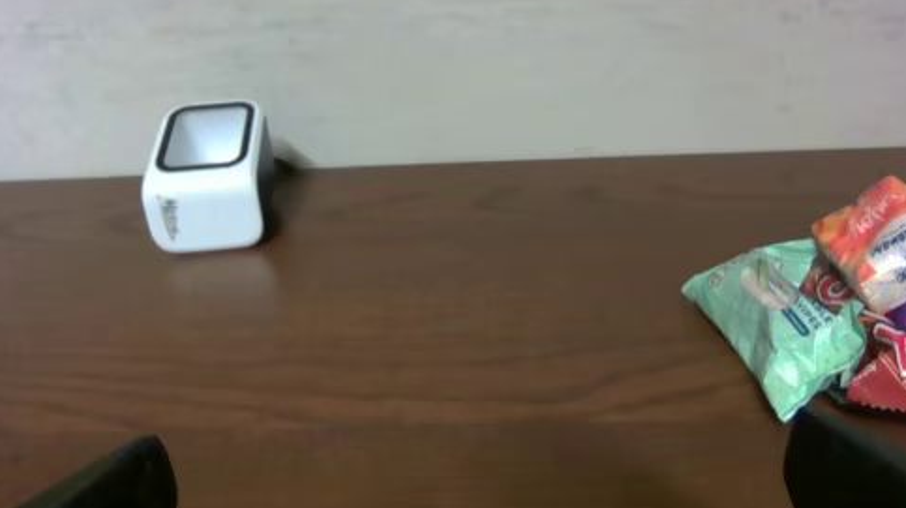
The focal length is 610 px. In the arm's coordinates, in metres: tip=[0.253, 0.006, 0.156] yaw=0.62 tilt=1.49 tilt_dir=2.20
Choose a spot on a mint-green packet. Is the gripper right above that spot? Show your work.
Mint-green packet: at (800, 343)
Spot straight below the gripper: below the picture
Error right in the picture ≈ 0.163 m
Error up in the picture ≈ 0.181 m
Picture right, in the arm's axes = (cos(yaw), sin(yaw)) = (cos(0.62), sin(0.62)) = (0.814, 0.581)
Picture up, in the arm's axes = (-sin(yaw), cos(yaw)) = (-0.581, 0.814)
Move = error right · picture right + error up · picture up = 0.163 · (0.814, 0.581) + 0.181 · (-0.581, 0.814) = (0.028, 0.242) m
New position = tip + move = (0.253, 0.006) + (0.028, 0.242) = (0.281, 0.248) m
Length of the move = √(0.028² + 0.242²) = 0.244 m
Lined up (within 0.02 m)? 0.244 ≥ 0.02, so no
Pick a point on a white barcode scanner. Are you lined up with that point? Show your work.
White barcode scanner: at (209, 177)
Spot straight below the gripper: below the picture
Error right in the picture ≈ -0.202 m
Error up in the picture ≈ 0.366 m
Picture right, in the arm's axes = (cos(yaw), sin(yaw)) = (cos(0.62), sin(0.62)) = (0.814, 0.581)
Picture up, in the arm's axes = (-sin(yaw), cos(yaw)) = (-0.581, 0.814)
Move = error right · picture right + error up · picture up = -0.202 · (0.814, 0.581) + 0.366 · (-0.581, 0.814) = (-0.377, 0.181) m
New position = tip + move = (0.253, 0.006) + (-0.377, 0.181) = (-0.124, 0.187) m
Length of the move = √((-0.377)² + 0.181²) = 0.418 m
Lined up (within 0.02 m)? 0.418 ≥ 0.02, so no
